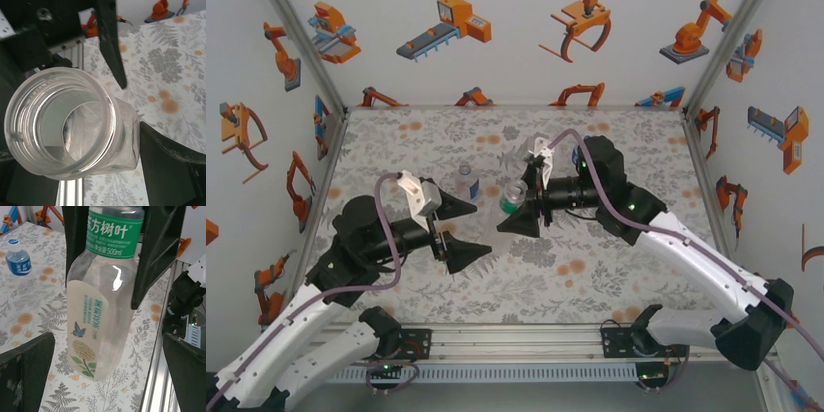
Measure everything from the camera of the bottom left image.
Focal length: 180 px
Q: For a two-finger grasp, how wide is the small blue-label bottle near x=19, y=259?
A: 5.8 centimeters
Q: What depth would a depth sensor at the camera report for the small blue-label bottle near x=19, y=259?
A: 47.2 centimeters
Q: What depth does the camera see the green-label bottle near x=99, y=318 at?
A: 14.8 centimeters
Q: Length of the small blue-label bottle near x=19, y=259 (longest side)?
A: 9.8 centimeters
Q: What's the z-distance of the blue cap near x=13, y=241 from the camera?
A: 45.2 centimeters
